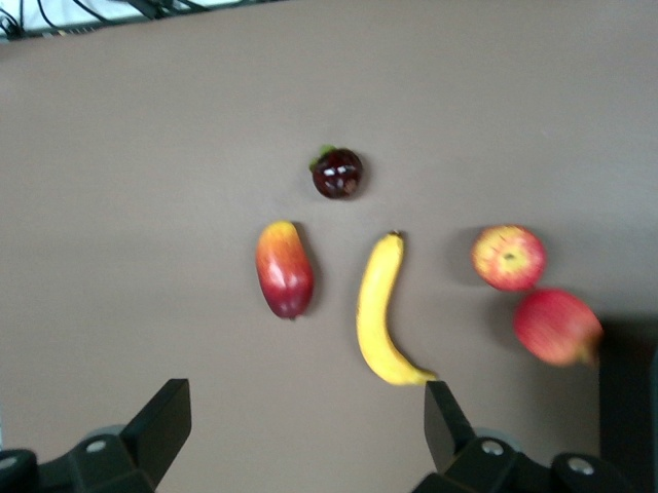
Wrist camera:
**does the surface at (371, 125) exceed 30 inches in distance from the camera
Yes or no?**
no

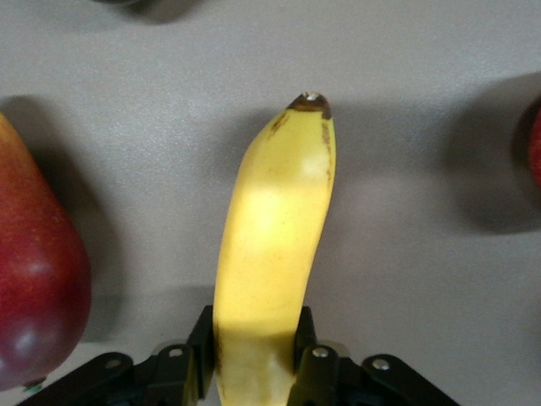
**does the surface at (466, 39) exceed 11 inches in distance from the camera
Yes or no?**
no

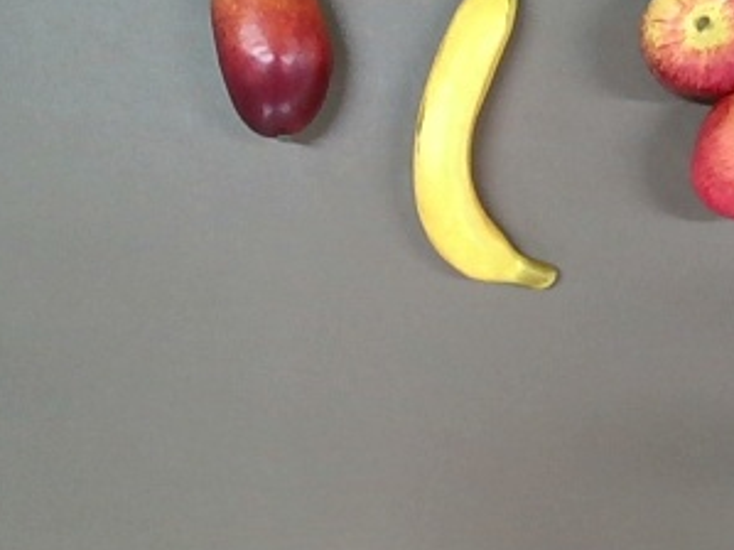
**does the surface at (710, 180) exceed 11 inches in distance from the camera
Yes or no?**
yes

